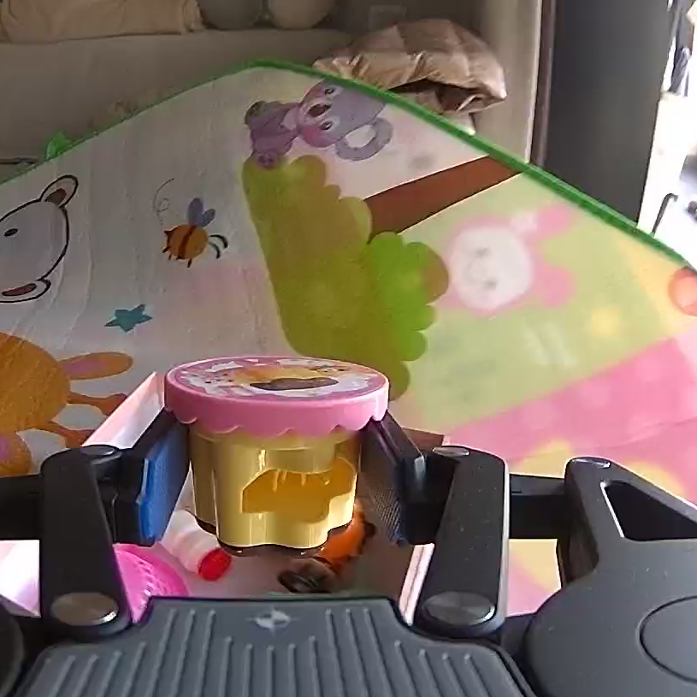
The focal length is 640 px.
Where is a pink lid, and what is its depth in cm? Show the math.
Location: (313, 400)
Opposite edges: (164, 393), (387, 399)
Size in the image = sqrt((387 - 164)^2 + (399 - 393)^2) = 223 px
Real size: about 4.4 cm
Distance = focal length * real size / size in the image = 640 * 4.4 / 223 = 12.6 cm
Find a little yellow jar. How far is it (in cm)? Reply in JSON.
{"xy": [274, 427], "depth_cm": 11.3}
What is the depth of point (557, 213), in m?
0.494
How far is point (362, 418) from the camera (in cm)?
11.8
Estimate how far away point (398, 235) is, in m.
0.536
